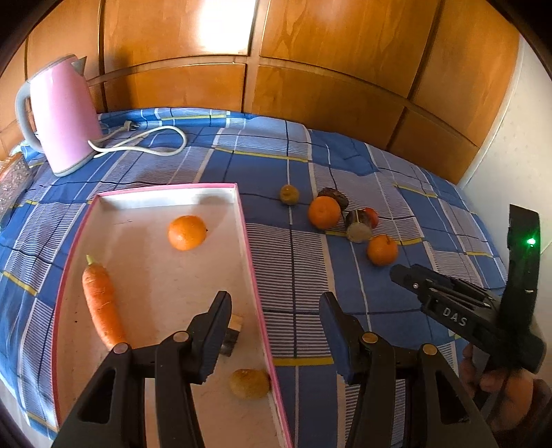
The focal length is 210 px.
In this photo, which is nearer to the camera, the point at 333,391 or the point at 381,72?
the point at 333,391

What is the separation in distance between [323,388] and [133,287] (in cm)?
19.1

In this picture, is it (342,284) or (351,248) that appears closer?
(342,284)

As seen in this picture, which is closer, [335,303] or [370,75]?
[335,303]

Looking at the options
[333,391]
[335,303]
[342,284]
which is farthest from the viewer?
[342,284]

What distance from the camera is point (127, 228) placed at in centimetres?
20.3

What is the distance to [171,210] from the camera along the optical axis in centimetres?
23.0

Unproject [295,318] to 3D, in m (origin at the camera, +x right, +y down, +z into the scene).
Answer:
(0.019, 0.071, 0.181)

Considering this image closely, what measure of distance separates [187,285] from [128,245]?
86 millimetres

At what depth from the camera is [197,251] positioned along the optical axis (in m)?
0.203

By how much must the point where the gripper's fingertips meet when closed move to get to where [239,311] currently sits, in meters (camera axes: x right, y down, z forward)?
(-0.029, 0.027, 0.043)

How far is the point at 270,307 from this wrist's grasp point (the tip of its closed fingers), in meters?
0.059

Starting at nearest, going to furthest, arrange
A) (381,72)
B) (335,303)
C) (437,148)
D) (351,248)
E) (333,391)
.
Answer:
(335,303) < (333,391) < (351,248) < (381,72) < (437,148)

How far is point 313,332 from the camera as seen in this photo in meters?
0.174

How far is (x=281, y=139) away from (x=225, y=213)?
210 millimetres

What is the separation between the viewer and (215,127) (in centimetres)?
37.7

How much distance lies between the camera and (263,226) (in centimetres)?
24.4

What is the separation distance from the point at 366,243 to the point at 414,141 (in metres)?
0.428

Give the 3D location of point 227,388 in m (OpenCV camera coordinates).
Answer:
(-0.036, 0.114, 0.131)

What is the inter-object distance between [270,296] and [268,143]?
278mm

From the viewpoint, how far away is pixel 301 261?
22.2cm

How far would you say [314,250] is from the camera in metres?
0.237

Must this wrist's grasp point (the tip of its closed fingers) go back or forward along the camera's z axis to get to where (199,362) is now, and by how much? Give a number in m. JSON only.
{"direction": "back", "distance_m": 0.065}

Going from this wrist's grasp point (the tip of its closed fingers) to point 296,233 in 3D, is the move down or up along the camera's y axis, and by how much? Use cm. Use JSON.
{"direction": "up", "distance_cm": 4.3}

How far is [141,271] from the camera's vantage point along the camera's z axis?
0.581 feet

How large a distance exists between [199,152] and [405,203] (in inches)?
13.96

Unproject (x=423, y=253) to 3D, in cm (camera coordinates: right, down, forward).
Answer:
(21.9, 1.9, 25.5)
